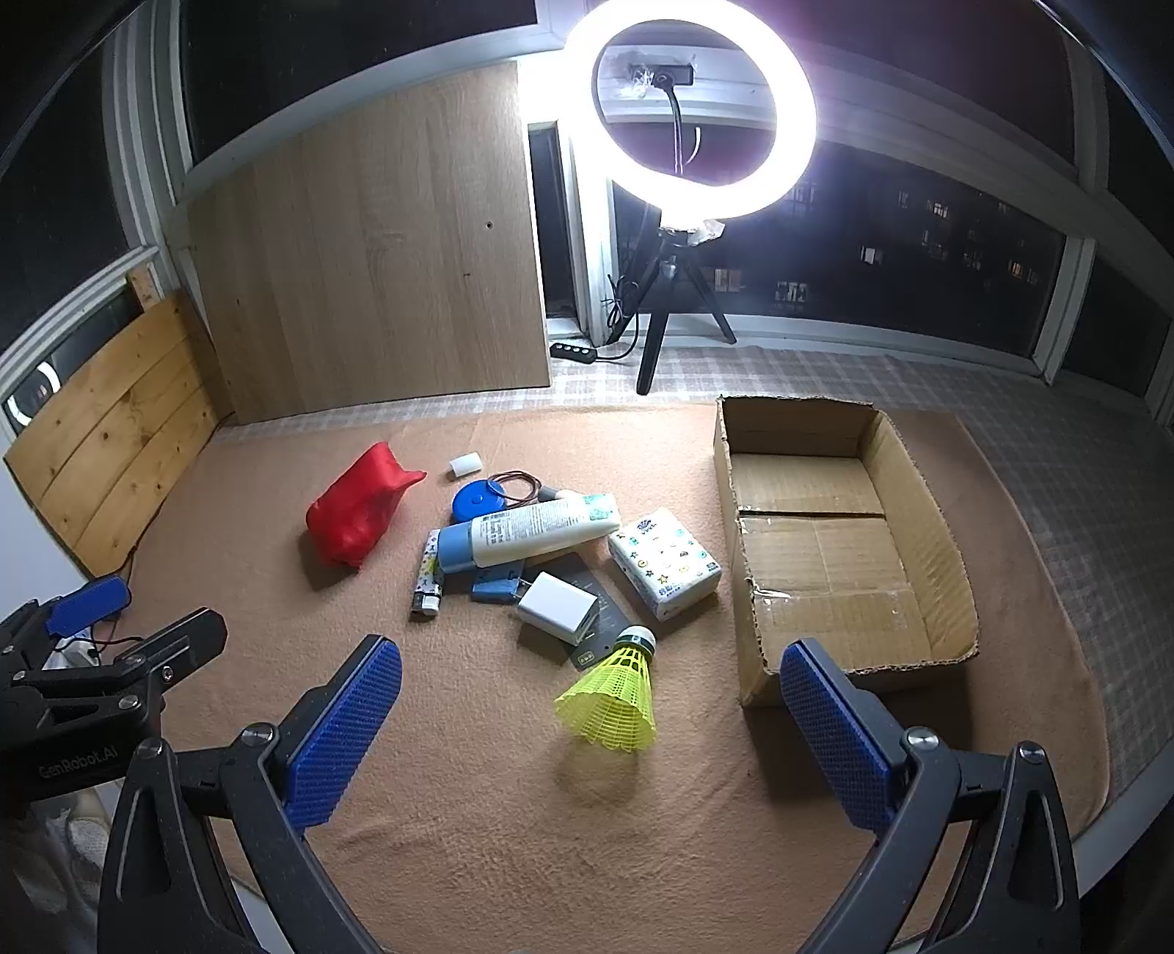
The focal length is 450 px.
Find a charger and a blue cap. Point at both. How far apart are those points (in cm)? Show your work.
Charger: pixel (564, 610), depth ≈ 30.3 cm
Blue cap: pixel (454, 548), depth ≈ 33.9 cm
Difference across the image ≈ 9.5 cm
Depth difference = 33.9 − 30.3 = 3.6 cm
Distance = √(difference across the image² + depth difference²) = √(9.5² + 3.6²) = 10.2 cm
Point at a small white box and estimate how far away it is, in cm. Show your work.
Location: (658, 555)
Edge pixels: (638, 520), (694, 602)
Size in pixels = √((694 − 638)² + (602 − 520)²) = 99 px
True size ≈ 7.5 cm
Depth = focal length × true size ÷ size in pixels = 450 × 7.5 ÷ 99 = 34.1 cm
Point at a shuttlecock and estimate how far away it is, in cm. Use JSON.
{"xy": [605, 707], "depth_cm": 23.3}
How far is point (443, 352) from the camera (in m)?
0.52
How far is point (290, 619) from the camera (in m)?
0.34
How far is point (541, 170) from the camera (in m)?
0.45
